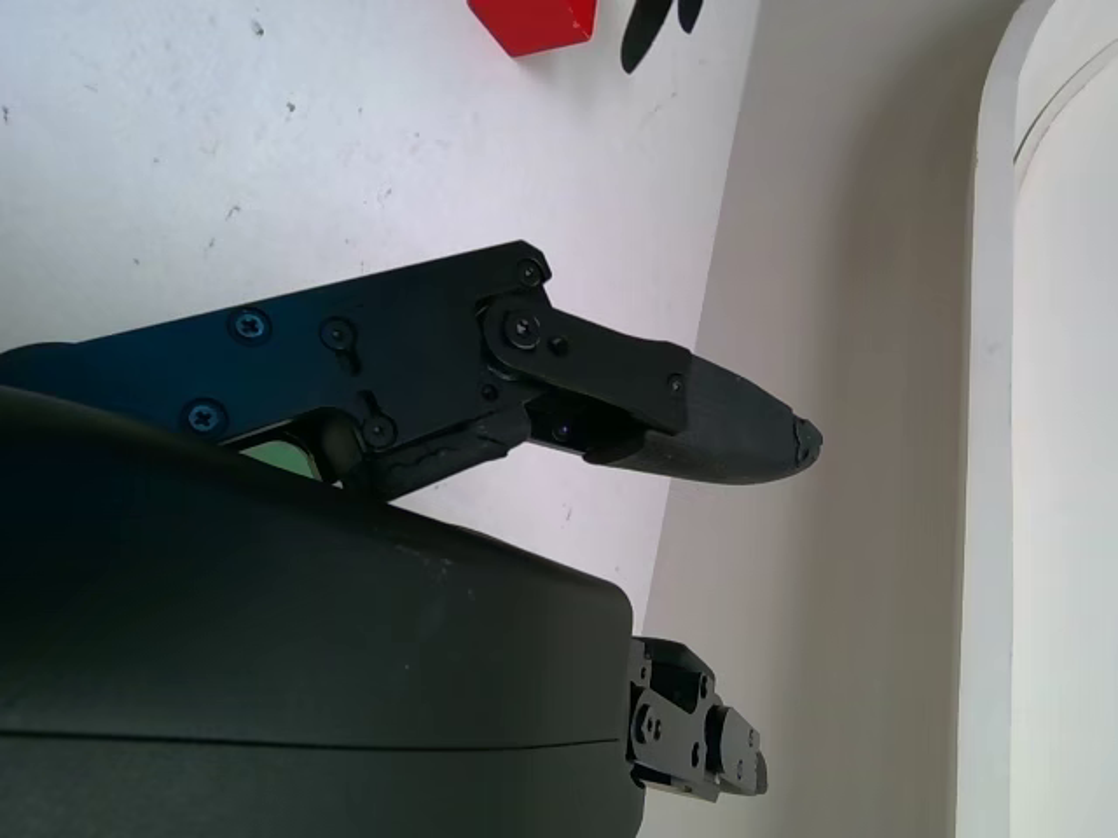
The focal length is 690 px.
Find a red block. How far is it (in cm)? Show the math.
Pixel: (526, 27)
Endpoints: (488, 28), (593, 28)
Apparent span = 593 - 488 = 105 px
Physical span ≈ 5.6 cm
Depth = focal length × physical span / apparent span = 690 × 5.6 / 105 = 36.8 cm
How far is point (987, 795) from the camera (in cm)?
45.6
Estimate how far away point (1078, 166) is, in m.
0.741
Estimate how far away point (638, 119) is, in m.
0.555
